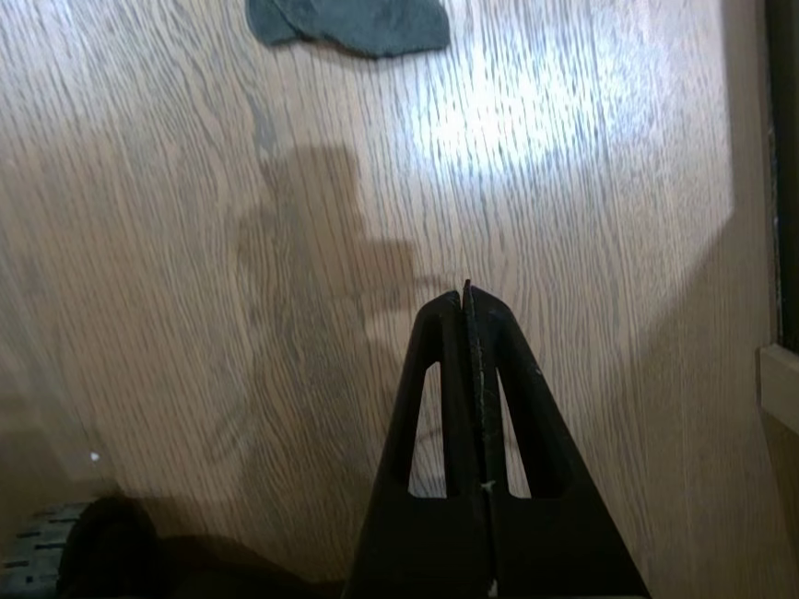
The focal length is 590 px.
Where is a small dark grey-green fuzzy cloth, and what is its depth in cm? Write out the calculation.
Location: (381, 29)
Edge pixels: (250, 28), (448, 28)
Span in the image = 448 − 250 = 198 px
Physical span ≈ 14.9 cm
Distance = focal length × physical span ÷ span in the image = 590 × 14.9 ÷ 198 = 44.4 cm
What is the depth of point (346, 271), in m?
0.50
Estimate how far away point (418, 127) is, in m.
0.47
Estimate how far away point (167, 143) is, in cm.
47.3
